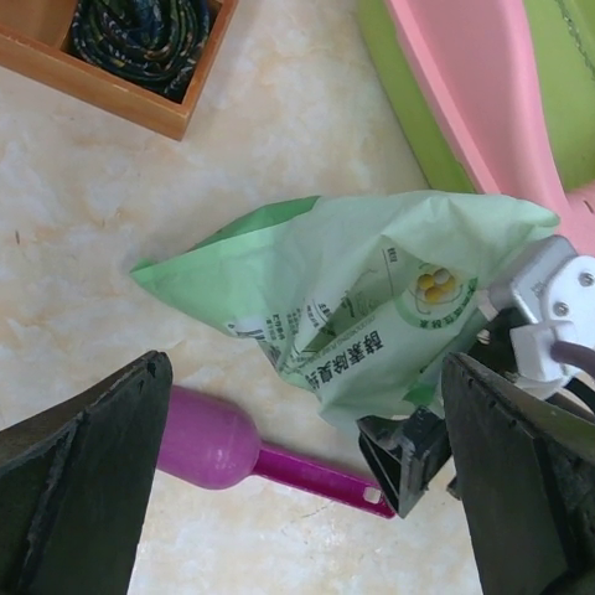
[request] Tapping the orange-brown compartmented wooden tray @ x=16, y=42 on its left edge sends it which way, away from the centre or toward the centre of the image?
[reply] Toward the centre.
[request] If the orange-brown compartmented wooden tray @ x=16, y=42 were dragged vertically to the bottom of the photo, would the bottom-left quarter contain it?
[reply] Yes.
